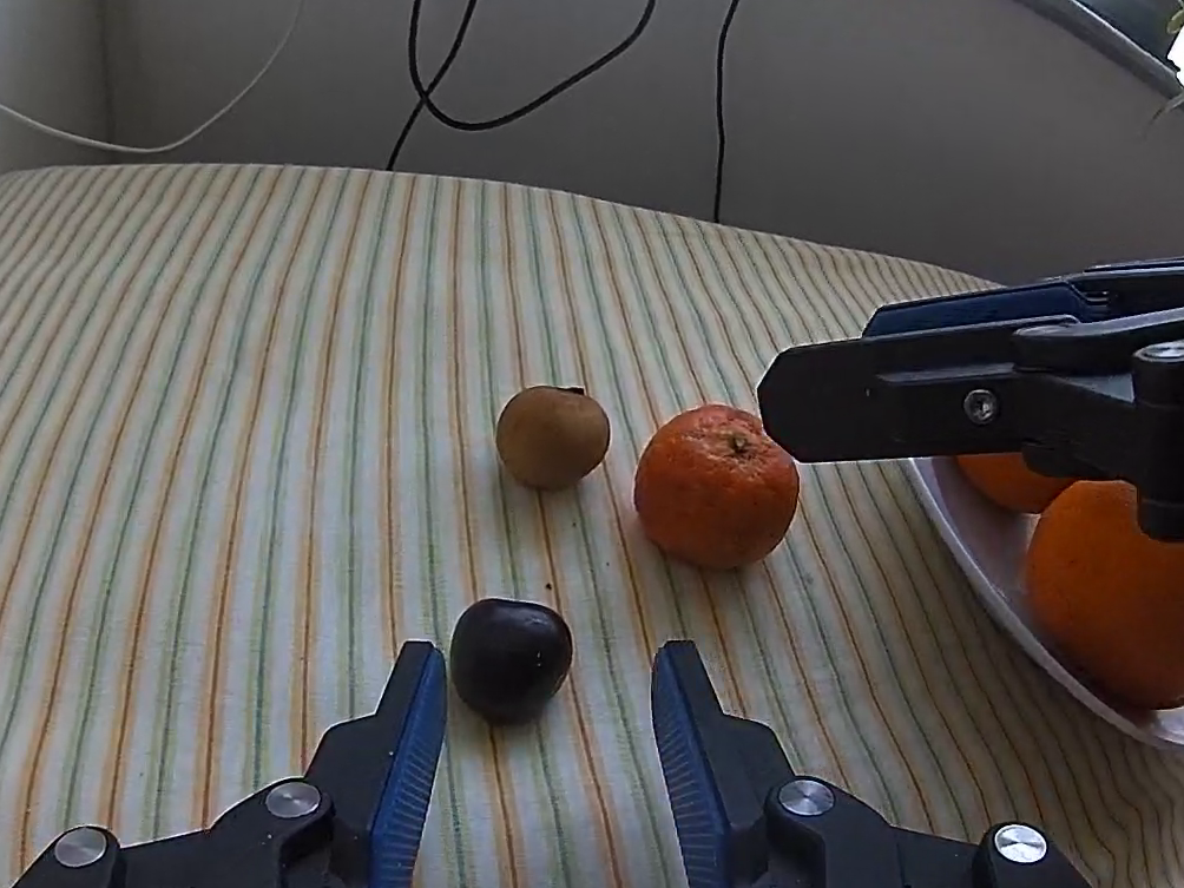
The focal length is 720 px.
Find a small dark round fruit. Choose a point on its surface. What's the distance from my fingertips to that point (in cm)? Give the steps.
Where the fingertips would meet: pixel (547, 659), depth ≈ 13.1 cm
Small dark round fruit: pixel (507, 657), depth ≈ 13.5 cm
Ahead = object depth - fingertip depth = 13.5 - 13.1 = 0.4 cm
Right of the fingertips ≈ -0.8 cm
Down from the fingertips ≈ 0.1 cm
Straight-line distance = √(ahead² + right² + down²) = √(0.4² + (-0.8)² + 0.1²) = 0.9 cm
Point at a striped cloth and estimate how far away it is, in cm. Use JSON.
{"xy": [153, 460], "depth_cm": 16.5}
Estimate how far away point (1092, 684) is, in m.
0.14
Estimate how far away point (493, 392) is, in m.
0.21
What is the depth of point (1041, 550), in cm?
15.6
